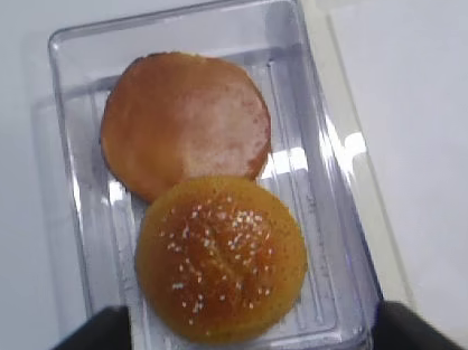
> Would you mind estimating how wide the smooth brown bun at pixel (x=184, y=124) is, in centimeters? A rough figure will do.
Roughly 9 cm.
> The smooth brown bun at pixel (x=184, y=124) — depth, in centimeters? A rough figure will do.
Roughly 31 cm.
